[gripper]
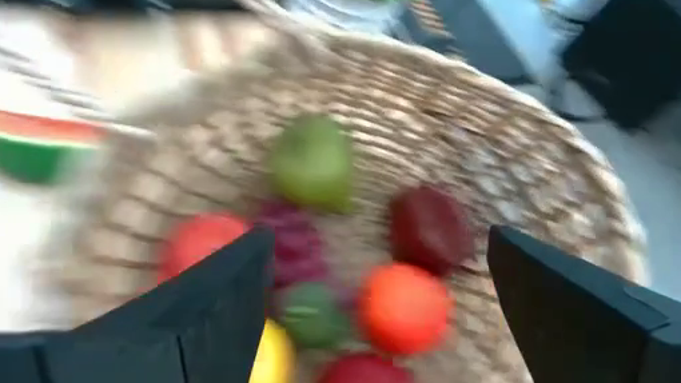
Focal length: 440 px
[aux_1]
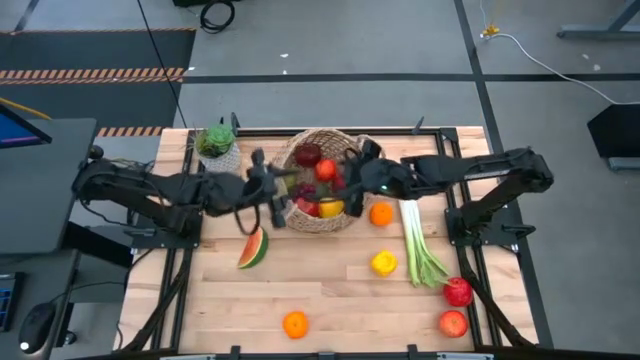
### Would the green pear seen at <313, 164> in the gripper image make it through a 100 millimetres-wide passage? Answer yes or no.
yes

